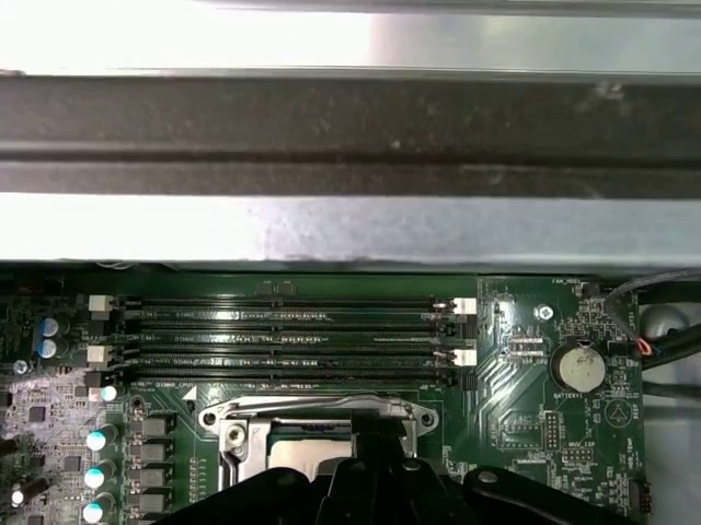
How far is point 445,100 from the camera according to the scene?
0.140ft

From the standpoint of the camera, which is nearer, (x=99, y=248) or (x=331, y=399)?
(x=99, y=248)

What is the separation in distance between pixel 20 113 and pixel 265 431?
16.1 centimetres

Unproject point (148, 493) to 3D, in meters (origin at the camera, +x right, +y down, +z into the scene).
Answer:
(-0.084, 0.094, 0.178)

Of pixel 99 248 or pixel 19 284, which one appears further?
pixel 19 284

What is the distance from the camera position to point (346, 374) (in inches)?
7.36

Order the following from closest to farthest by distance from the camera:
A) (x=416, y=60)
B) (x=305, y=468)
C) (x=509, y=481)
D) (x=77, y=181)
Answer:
1. (x=77, y=181)
2. (x=509, y=481)
3. (x=305, y=468)
4. (x=416, y=60)

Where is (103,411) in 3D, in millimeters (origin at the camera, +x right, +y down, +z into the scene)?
(-107, 62, 186)

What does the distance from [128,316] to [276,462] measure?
87 mm

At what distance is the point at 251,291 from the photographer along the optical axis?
0.190 metres

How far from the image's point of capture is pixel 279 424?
0.182m

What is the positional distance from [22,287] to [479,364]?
0.204 meters

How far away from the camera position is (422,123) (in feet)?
0.140

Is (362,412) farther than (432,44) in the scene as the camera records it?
No

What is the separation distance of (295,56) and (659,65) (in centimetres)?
19.0

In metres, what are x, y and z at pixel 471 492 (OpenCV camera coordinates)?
(0.029, 0.055, 0.104)

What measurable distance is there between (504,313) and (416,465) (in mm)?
97

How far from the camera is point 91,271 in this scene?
0.190 meters

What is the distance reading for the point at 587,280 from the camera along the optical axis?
7.60 inches

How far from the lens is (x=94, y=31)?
22.6 cm

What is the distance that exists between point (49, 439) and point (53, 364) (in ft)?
0.104

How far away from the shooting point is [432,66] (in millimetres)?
224

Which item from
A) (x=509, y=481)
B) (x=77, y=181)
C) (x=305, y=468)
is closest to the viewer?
(x=77, y=181)
